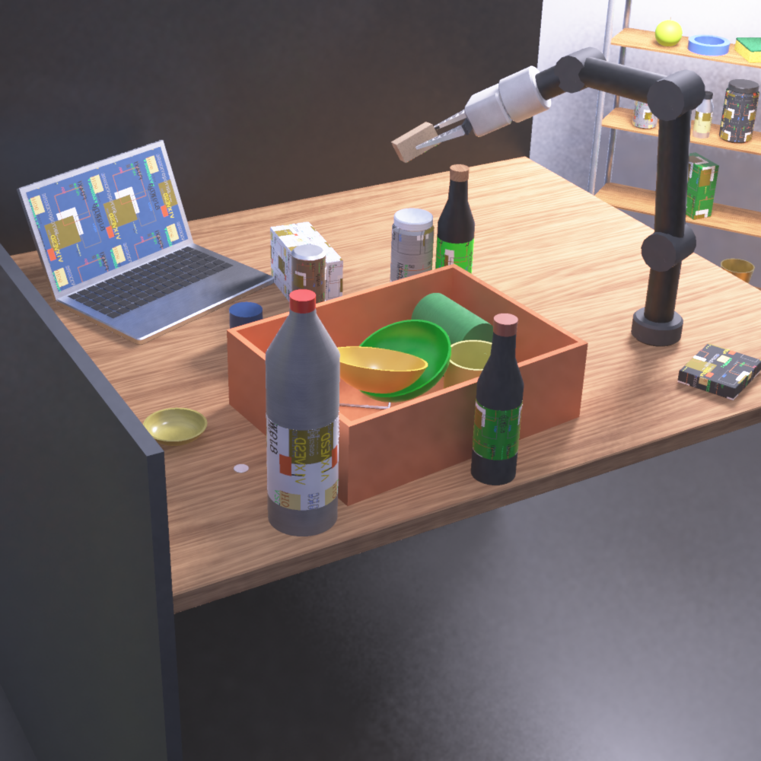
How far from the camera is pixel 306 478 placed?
65.71 inches

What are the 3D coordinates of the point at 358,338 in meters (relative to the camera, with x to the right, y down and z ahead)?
(-0.032, -0.063, 2.061)

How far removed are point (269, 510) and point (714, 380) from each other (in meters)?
0.720

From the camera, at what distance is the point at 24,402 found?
194.8 cm

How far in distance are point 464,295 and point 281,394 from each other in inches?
22.34

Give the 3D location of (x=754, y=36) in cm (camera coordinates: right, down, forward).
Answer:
(103.9, -95.7, 385.2)

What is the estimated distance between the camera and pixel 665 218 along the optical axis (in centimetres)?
207.5

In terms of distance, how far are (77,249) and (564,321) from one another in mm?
796

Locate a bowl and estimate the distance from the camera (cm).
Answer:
(378, 377), 179.1 cm

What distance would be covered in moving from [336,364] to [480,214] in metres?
1.044

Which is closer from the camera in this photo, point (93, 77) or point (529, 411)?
point (529, 411)

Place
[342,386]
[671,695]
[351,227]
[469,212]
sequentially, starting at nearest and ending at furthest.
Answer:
[342,386]
[469,212]
[351,227]
[671,695]

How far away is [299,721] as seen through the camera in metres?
2.657

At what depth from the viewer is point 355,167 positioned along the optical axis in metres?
2.660

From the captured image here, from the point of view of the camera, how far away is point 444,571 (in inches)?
120.85

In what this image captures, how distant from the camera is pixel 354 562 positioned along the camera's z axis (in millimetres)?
3087

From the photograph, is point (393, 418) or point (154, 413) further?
point (154, 413)

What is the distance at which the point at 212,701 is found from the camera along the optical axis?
2697 millimetres

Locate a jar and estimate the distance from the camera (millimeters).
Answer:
(411, 243), 2200 millimeters
